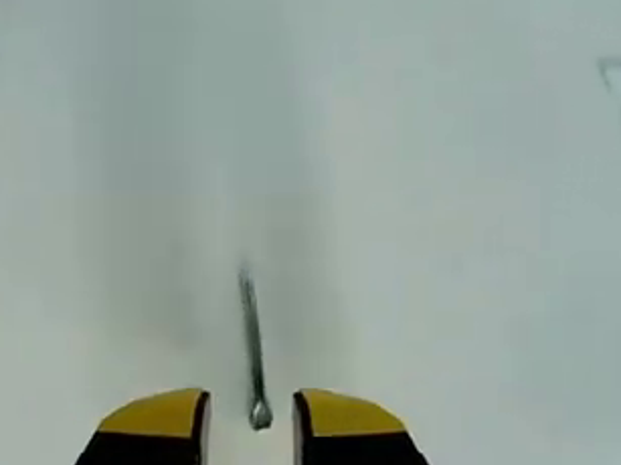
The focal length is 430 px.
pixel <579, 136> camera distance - 185 mm
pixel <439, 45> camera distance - 180 mm
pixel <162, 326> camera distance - 132 mm
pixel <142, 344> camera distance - 129 mm
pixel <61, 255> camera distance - 130 mm
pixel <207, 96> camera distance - 154 mm
